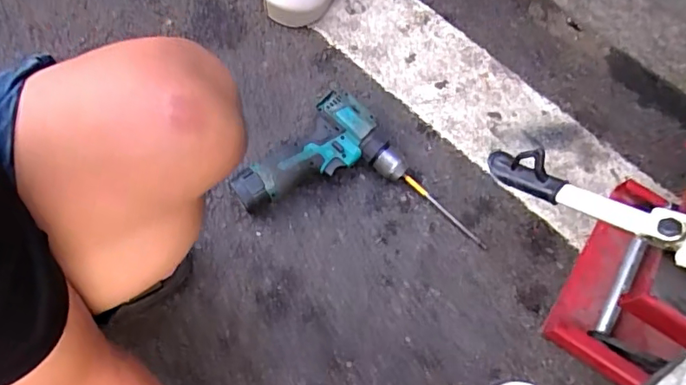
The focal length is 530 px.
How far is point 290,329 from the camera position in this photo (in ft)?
2.10

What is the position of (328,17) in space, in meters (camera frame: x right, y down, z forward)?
(-0.022, -0.259, 0.770)

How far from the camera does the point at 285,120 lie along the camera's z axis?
72.8cm

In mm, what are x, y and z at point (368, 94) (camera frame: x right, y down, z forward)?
(35, -139, 739)

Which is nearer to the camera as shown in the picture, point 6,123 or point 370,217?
point 6,123

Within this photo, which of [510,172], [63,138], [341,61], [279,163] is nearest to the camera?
[63,138]

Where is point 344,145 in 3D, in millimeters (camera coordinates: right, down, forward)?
(2, -60, 667)

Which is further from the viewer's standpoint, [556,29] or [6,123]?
[556,29]

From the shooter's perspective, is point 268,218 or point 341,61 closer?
point 268,218

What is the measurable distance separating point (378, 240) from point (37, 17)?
22.92 inches

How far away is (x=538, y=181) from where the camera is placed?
561 mm

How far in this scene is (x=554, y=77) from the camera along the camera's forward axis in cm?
79.1

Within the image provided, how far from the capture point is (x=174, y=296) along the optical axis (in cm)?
63.5

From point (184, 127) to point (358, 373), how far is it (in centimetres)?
44.7

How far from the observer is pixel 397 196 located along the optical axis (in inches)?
27.58

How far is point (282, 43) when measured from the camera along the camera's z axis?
0.77 m

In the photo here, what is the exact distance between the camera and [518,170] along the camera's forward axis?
58.3 cm

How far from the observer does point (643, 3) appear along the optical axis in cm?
84.6

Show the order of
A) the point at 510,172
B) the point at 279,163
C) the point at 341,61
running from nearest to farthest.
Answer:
1. the point at 510,172
2. the point at 279,163
3. the point at 341,61

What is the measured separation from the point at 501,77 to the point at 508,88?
0.02 metres

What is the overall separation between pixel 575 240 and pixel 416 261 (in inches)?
8.14

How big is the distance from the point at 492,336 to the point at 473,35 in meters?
0.43

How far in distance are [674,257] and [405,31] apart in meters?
0.46
